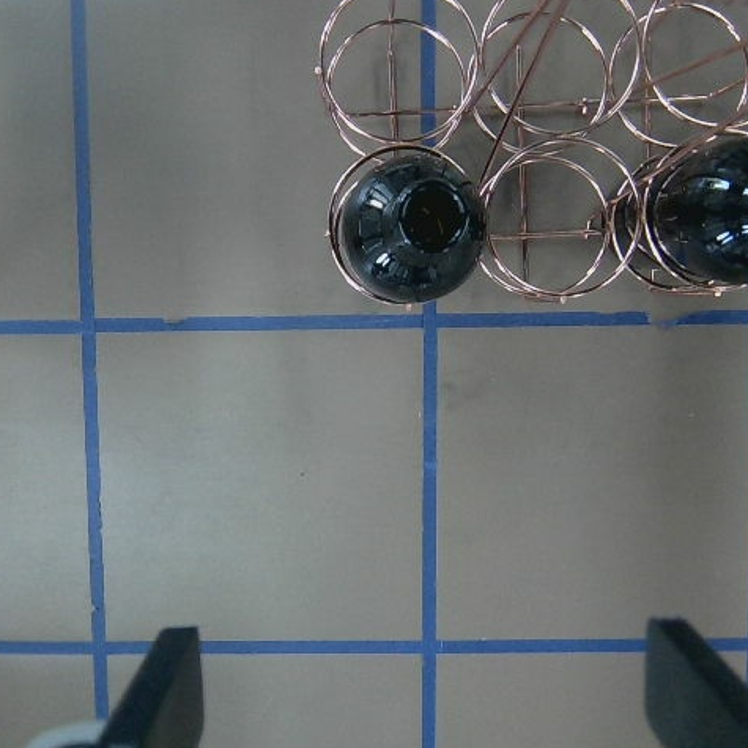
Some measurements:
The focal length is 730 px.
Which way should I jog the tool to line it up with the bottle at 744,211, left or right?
Right.
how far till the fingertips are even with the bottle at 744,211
Approx. 0.183 metres.
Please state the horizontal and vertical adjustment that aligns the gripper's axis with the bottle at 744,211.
0.161 metres right, 0.115 metres up.
